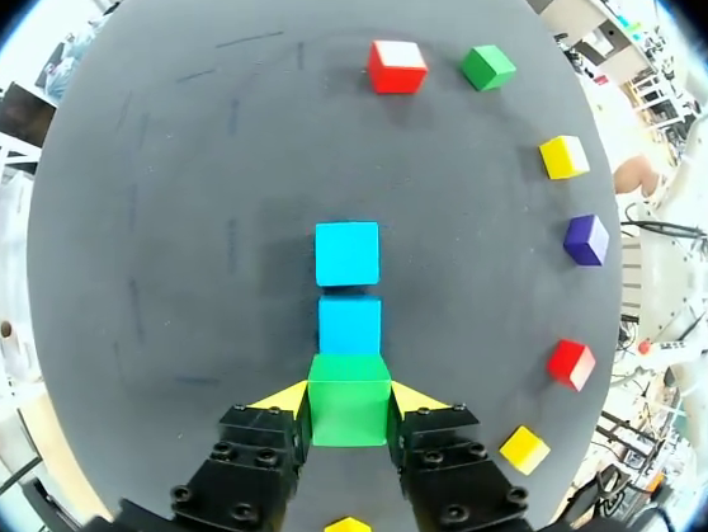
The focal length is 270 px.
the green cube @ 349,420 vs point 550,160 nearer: The green cube @ 349,420.
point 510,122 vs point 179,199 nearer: Point 179,199.
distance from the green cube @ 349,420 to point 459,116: 205 mm.
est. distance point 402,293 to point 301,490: 171 mm.
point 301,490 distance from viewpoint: 149 mm.
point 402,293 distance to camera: 159 mm.
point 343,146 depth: 158 mm.
